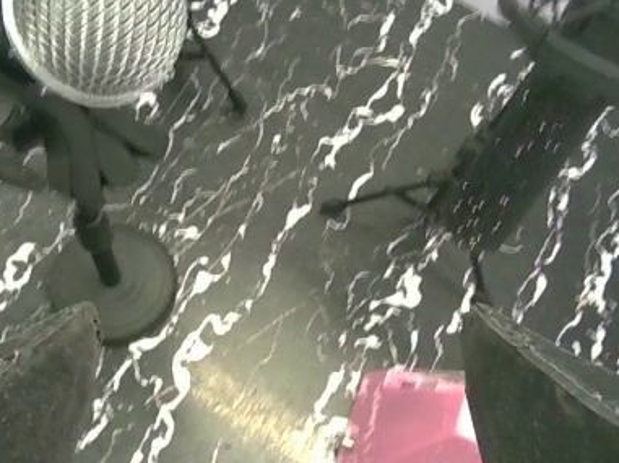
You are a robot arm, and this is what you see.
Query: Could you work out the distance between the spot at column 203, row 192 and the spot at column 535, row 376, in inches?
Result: 20 in.
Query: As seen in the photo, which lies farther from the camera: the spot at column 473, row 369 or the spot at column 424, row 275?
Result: The spot at column 424, row 275.
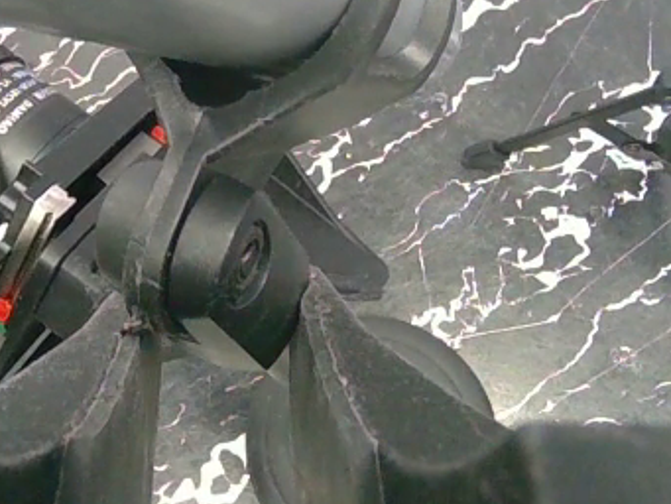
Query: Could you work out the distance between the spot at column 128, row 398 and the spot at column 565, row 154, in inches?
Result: 14 in.
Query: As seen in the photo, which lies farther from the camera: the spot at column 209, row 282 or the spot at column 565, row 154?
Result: The spot at column 565, row 154.
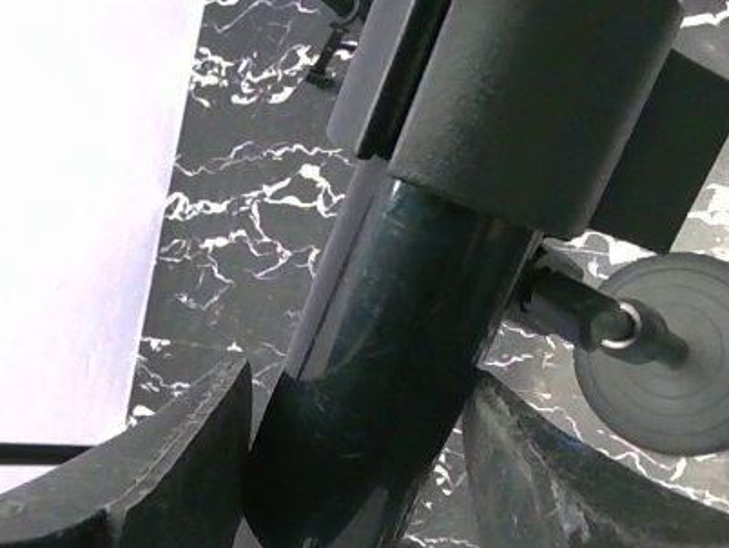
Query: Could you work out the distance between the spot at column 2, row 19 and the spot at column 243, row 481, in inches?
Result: 23 in.
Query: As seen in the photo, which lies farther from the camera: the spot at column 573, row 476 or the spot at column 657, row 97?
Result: The spot at column 657, row 97.
